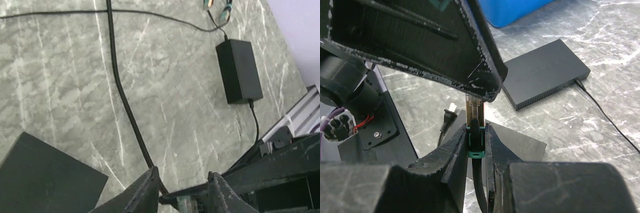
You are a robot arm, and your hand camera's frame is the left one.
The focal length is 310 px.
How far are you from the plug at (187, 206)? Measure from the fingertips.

About 2.7cm

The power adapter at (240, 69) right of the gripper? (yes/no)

Yes

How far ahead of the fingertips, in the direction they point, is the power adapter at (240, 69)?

About 33.6cm

